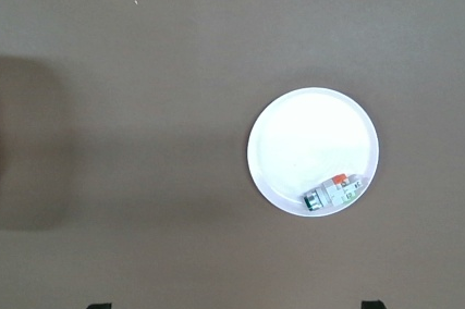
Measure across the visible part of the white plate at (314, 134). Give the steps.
Actual size ≈ 18.4 cm
Opposite edges: (247, 152), (378, 152)
Size in the image = 378 − 247 = 131 px
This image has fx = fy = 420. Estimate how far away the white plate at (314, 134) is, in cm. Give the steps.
Distance = focal length × actual size ÷ size in the image = 420 × 18.4 ÷ 131 = 59.0 cm
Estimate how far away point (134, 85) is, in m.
0.60
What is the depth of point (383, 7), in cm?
57.2
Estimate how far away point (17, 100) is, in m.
0.61
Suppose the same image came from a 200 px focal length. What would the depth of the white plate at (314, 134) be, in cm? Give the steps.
Distance = focal length × actual size ÷ size in the image = 200 × 18.4 ÷ 131 = 28.1 cm
